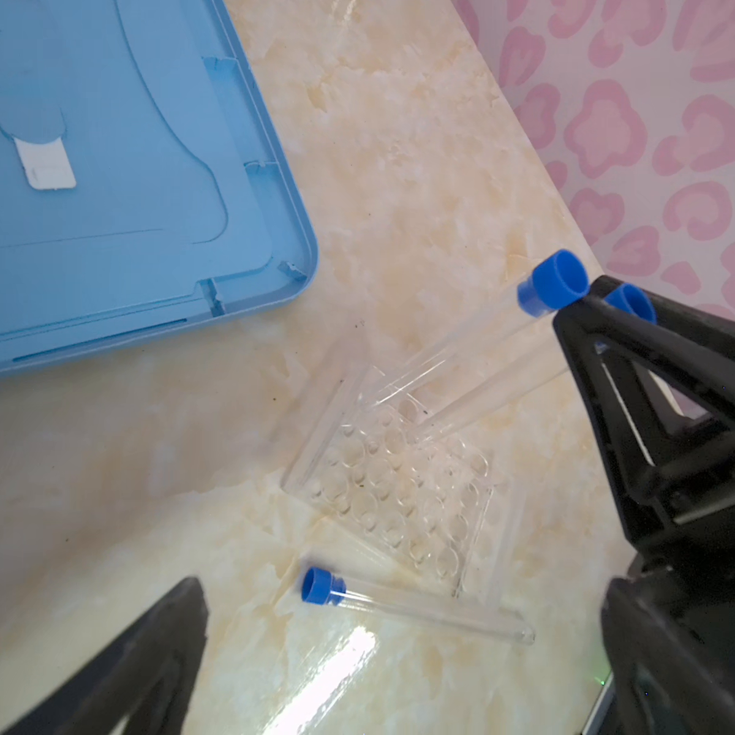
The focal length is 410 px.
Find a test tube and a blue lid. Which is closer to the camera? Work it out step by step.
Test tube: pixel (351, 593), depth ≈ 22.8 cm
Blue lid: pixel (556, 284), depth ≈ 12.6 cm
Depths: 12.6 < 22.8
Closer: blue lid
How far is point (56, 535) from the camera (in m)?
0.176
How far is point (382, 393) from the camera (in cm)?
27.2
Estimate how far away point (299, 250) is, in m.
0.265
